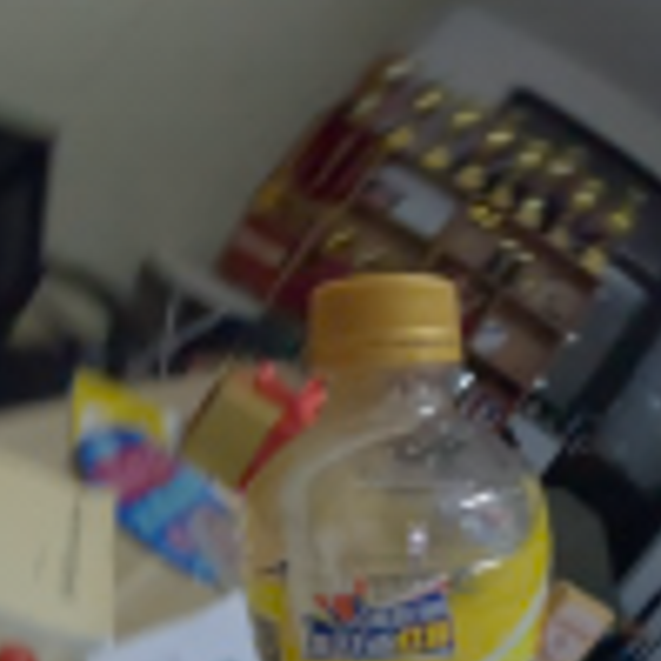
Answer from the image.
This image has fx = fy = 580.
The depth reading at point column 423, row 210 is 321 centimeters.
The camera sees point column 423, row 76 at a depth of 325 centimeters.
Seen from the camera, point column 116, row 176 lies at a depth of 216 centimeters.
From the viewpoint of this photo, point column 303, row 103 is 299 centimeters away.
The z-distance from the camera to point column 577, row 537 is 250 centimeters.
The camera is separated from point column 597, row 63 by 309 centimeters.
